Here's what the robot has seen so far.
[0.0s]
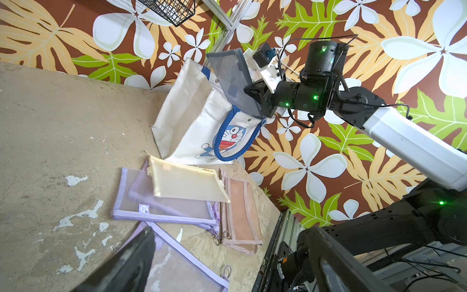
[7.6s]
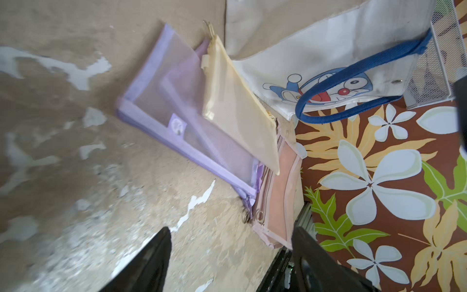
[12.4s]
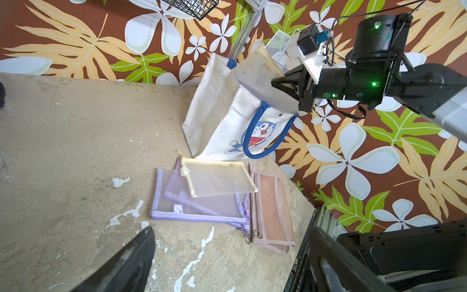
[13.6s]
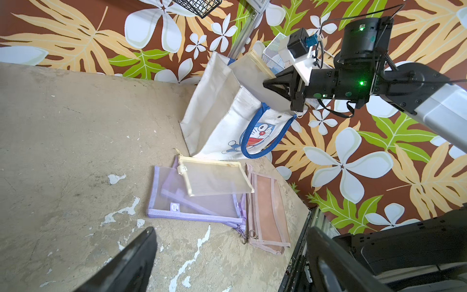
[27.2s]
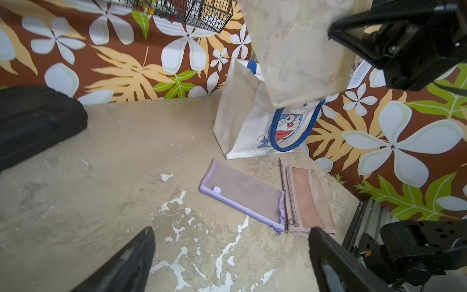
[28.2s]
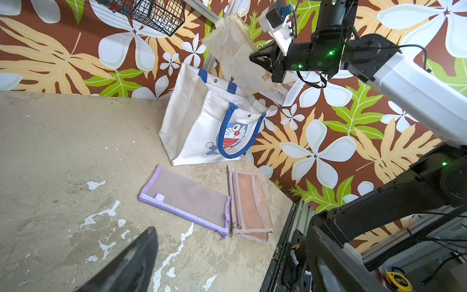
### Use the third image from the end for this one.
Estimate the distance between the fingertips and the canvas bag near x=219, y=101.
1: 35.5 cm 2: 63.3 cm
1

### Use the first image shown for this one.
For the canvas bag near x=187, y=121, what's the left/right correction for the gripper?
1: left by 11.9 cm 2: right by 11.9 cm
1

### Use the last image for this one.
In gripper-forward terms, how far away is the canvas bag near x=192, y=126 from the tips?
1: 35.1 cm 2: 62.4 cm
1

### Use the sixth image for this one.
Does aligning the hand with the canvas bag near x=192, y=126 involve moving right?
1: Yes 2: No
2

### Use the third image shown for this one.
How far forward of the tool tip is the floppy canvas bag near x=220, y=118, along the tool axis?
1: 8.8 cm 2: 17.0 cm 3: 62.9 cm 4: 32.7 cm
4

